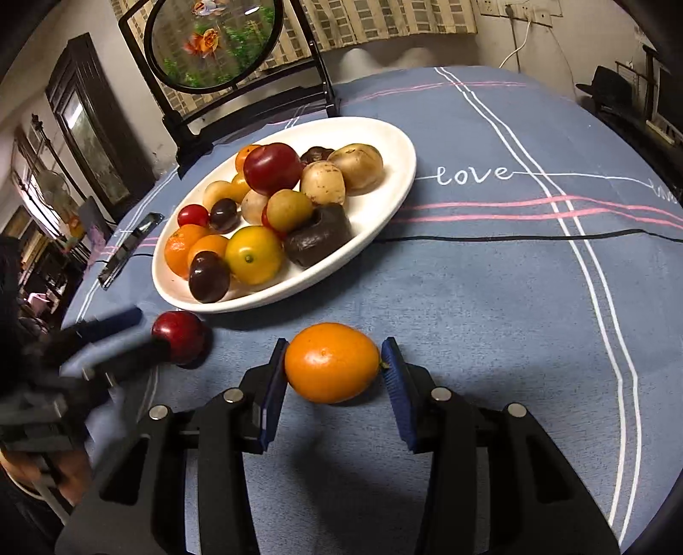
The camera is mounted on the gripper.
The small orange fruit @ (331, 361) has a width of 3.8 centimetres.
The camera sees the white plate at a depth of 18.1 centimetres.
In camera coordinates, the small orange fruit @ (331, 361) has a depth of 9.3 centimetres.
